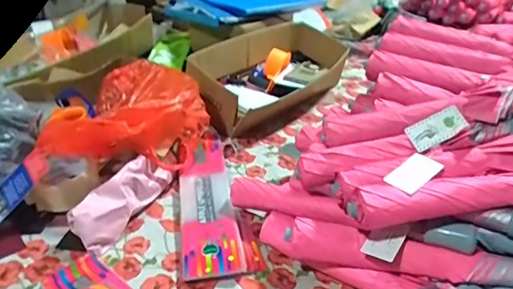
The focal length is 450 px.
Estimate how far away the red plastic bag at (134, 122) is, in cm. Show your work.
Edge pixels: (47, 124), (198, 142)
Physical span ≈ 27.6 cm
Span in pixels = √((198 − 47)² + (142 − 124)²) = 152 px
Depth = focal length × physical span ÷ span in pixels = 450 × 27.6 ÷ 152 = 81.7 cm
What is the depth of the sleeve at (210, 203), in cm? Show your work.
Edge pixels: (205, 139), (223, 276)
Physical span ≈ 22.8 cm
Span in pixels = √((223 − 205)² + (276 − 139)²) = 138 px
Depth = focal length × physical span ÷ span in pixels = 450 × 22.8 ÷ 138 = 74.3 cm
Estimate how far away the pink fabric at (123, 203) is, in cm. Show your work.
Edge pixels: (86, 250), (171, 172)
Physical span ≈ 18.4 cm
Span in pixels = √((171 − 86)² + (250 − 172)²) = 115 px
Depth = focal length × physical span ÷ span in pixels = 450 × 18.4 ÷ 115 = 72.0 cm
